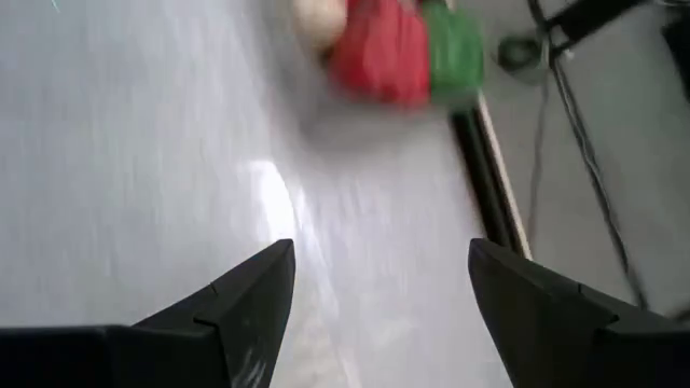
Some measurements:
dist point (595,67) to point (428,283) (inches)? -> 81.7
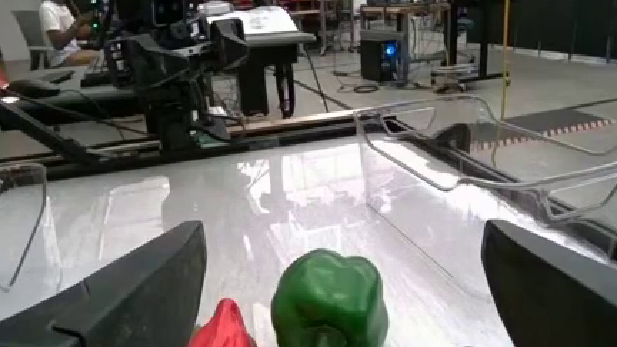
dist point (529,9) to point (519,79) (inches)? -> 52.4
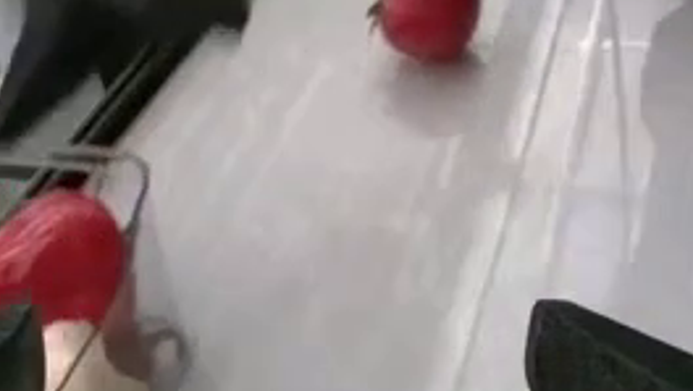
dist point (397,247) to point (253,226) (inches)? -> 3.4
